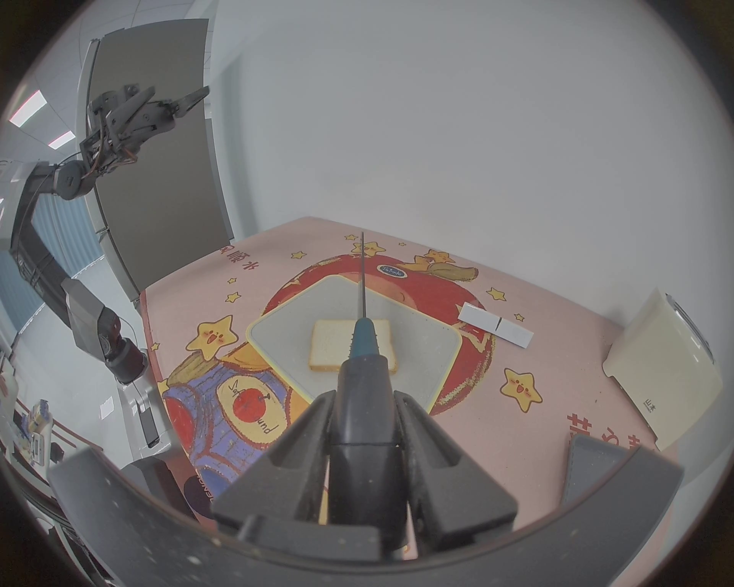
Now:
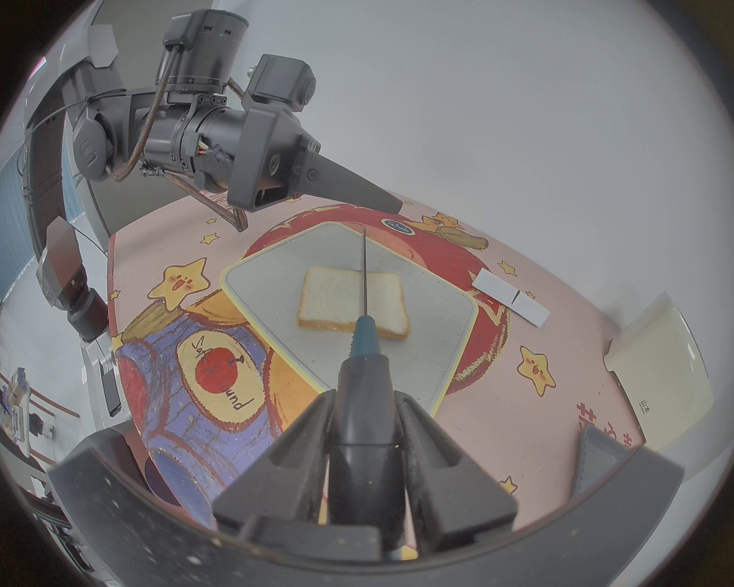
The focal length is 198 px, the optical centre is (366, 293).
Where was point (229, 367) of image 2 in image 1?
[259, 402]
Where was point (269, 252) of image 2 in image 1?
[283, 307]
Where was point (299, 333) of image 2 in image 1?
[311, 374]
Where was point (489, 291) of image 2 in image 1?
[473, 321]
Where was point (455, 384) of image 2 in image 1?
[438, 407]
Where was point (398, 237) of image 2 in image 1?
[392, 282]
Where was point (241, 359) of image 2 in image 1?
[268, 396]
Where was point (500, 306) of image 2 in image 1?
[485, 334]
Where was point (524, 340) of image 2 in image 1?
[509, 362]
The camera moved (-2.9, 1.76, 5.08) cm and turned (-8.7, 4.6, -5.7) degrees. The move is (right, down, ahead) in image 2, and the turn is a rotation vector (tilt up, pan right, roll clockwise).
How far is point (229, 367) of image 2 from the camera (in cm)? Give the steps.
Match in image 1: (259, 402)
Lens distortion: too large to triangulate
Estimated depth: about 13.6 cm
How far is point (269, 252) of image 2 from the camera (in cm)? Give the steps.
Match in image 1: (283, 307)
Lens distortion: too large to triangulate
Estimated depth: about 23.7 cm
